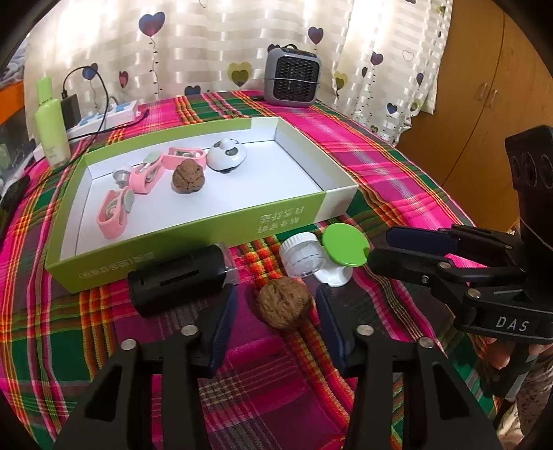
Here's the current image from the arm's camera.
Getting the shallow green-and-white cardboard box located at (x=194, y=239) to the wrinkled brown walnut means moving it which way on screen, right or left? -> right
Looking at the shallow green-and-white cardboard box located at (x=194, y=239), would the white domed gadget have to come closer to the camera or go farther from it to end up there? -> closer
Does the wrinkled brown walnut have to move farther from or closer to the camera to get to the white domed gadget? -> farther
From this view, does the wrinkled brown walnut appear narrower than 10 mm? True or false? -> false
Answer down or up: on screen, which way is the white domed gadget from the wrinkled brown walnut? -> up
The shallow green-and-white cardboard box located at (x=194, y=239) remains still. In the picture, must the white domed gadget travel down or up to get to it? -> down
